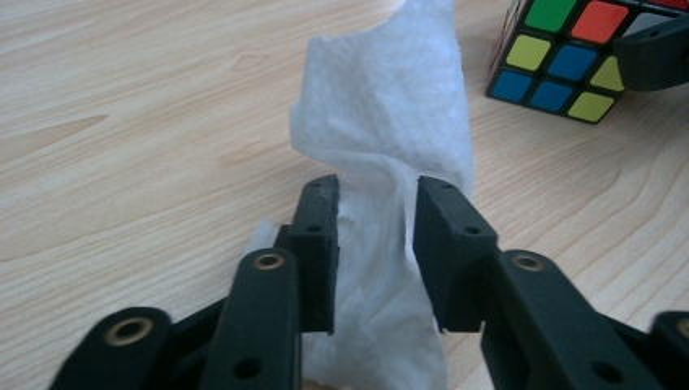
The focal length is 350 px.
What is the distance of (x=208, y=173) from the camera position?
5.79 inches

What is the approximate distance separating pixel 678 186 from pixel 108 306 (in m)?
0.232

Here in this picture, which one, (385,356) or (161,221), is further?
(161,221)

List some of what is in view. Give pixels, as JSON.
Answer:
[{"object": "crumpled white paper wipe", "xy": [382, 122]}]

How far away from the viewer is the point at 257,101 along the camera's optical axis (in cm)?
17.2

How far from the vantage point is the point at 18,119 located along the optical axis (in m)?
0.159

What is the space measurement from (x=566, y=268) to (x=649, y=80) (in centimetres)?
7.6

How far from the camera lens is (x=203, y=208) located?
0.138 metres

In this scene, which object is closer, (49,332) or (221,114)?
(49,332)

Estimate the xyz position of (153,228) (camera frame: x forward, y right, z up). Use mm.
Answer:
(132, -72, -12)

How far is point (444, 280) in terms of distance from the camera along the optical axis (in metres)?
0.073

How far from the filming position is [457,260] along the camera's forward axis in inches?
2.73

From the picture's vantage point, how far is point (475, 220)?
7.4 cm

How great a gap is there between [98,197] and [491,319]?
146 mm

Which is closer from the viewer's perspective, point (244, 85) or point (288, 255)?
point (288, 255)

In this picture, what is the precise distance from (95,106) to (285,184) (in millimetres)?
103

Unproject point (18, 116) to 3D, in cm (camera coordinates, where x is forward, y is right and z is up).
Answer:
(16.0, -14.9, 3.6)

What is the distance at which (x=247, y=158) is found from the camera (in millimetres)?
152
